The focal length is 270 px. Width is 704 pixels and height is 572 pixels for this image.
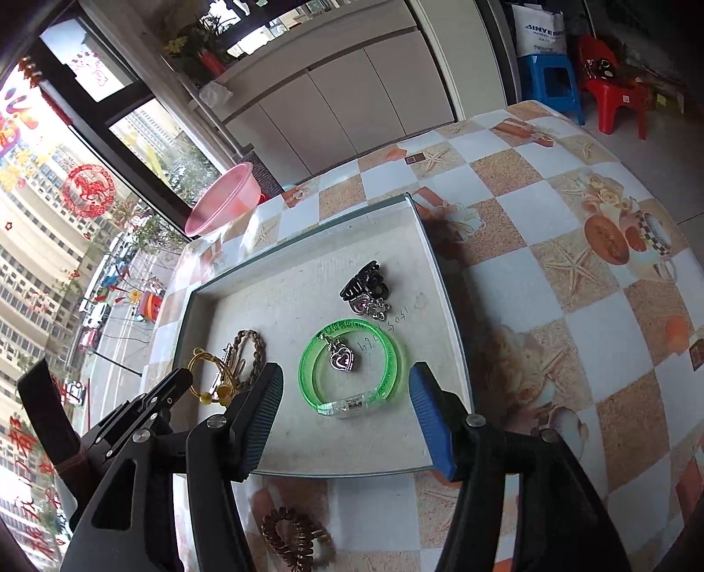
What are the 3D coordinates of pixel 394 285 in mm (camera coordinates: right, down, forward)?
(41, -12, 219)

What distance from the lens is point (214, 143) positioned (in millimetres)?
1150

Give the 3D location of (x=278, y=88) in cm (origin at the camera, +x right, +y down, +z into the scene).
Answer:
(-31.7, -101.0, 96.7)

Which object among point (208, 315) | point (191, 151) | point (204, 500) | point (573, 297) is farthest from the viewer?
point (191, 151)

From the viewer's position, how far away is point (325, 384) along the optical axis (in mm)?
201

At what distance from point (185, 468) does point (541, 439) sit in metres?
0.12

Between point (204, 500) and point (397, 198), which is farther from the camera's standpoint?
point (397, 198)

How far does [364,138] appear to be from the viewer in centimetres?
125.1

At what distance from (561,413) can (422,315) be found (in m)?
0.12

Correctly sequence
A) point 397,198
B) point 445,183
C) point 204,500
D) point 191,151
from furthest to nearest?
point 191,151, point 445,183, point 397,198, point 204,500

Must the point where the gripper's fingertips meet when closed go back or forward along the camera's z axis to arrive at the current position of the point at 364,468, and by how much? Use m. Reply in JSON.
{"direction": "forward", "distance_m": 0.027}

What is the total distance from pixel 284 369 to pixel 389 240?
151mm

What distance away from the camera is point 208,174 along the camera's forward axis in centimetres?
124.8

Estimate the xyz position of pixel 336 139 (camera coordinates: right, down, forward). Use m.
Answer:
(-0.043, -0.849, 1.251)

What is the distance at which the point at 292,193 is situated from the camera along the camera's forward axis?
1.294 feet

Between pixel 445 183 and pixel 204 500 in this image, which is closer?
pixel 204 500

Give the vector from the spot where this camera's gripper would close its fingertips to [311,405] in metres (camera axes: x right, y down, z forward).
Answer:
(-0.025, 0.040, 0.057)

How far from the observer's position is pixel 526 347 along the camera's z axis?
0.486 ft

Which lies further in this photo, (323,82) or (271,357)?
(323,82)

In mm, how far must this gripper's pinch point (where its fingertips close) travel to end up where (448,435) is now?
65

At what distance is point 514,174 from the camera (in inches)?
8.46

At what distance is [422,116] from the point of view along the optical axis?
3.690ft

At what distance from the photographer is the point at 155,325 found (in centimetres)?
38.8

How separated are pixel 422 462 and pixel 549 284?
0.15 meters

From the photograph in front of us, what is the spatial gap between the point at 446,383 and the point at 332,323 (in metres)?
0.10

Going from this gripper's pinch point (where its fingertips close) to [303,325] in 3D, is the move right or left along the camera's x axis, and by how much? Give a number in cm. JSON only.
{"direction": "left", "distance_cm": 3.8}

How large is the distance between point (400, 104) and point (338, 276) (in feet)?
4.24
